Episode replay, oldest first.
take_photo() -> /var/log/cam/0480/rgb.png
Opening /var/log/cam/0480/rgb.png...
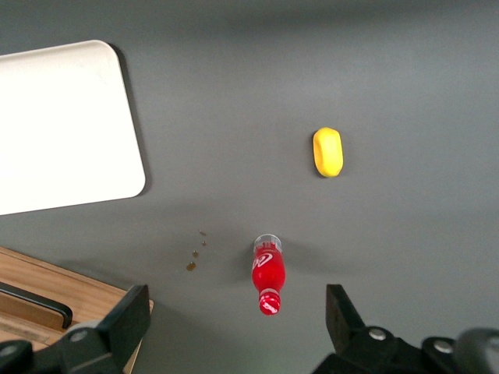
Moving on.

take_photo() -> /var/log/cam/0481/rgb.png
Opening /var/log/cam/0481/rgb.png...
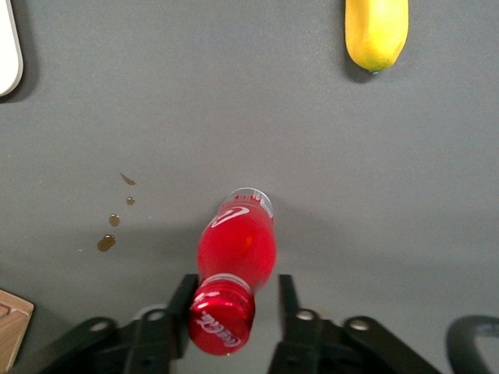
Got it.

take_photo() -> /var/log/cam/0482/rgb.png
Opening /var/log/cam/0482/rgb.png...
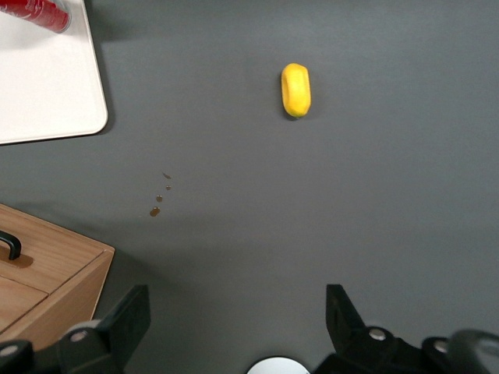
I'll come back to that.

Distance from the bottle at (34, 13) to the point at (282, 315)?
65.4 centimeters.
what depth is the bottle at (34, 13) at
41.6 centimeters.
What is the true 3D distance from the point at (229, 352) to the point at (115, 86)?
56.8 centimeters.
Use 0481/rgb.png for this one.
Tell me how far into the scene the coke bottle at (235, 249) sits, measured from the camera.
16.0 centimeters.
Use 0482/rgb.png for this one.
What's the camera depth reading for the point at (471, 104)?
51.2 centimeters.
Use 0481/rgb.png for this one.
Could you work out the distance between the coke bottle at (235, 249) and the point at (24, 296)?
30.5 centimeters.
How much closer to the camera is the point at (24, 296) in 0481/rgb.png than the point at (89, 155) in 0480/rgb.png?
20.3 centimeters.
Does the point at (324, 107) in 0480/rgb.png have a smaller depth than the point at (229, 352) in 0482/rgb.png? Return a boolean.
True
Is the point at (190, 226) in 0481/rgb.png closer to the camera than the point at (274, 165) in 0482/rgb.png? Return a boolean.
True
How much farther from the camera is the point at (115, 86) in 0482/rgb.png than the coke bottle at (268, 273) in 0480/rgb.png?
7.3 centimeters.
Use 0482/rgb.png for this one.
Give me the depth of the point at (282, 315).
61.2 centimeters.
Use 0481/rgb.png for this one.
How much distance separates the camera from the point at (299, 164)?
29.3 centimeters.
